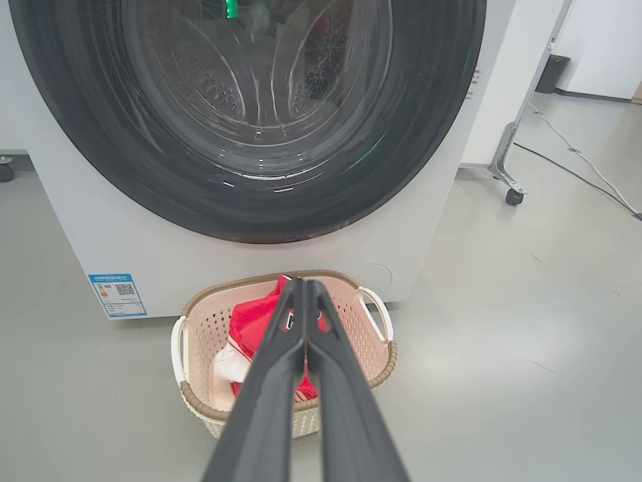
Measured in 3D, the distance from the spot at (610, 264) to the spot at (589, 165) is 84.8 centimeters.
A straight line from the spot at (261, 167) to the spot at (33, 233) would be 66.6 centimeters long.
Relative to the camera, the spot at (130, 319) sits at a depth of 59.4 centimeters.
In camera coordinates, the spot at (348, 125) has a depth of 43.2 centimeters.
